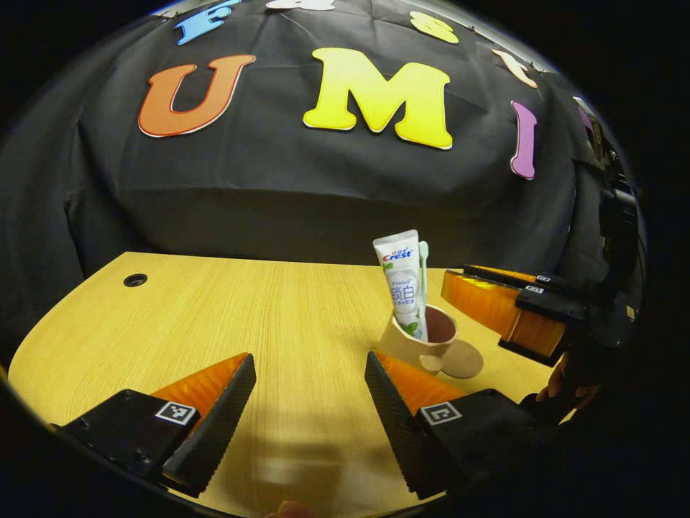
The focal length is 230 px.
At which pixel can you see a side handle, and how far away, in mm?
[463, 360], 301 mm

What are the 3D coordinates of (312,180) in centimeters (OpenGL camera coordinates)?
(-7.0, 20.2, -49.2)

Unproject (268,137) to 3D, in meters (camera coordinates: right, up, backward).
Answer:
(-0.161, 0.312, -0.427)

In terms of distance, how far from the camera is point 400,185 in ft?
1.72

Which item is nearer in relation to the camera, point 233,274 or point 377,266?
point 233,274

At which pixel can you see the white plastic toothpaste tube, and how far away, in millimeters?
(402, 277), 213 millimeters

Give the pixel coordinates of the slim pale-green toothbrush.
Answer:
[423, 256]

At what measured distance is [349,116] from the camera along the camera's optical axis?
1.453 ft

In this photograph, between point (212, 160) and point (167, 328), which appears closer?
point (167, 328)

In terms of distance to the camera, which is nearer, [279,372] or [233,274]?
[279,372]

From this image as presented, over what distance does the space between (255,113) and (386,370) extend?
22.44 inches

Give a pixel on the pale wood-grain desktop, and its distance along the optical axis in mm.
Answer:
(246, 309), 354 mm

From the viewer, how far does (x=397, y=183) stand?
20.48 inches

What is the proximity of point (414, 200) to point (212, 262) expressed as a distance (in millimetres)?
531

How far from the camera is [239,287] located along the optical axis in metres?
0.42

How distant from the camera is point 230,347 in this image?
0.26 meters

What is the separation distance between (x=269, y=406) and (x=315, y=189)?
476mm

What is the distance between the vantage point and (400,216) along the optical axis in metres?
0.57

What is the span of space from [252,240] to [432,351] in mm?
474

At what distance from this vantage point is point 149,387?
149 mm

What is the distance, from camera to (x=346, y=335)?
339mm
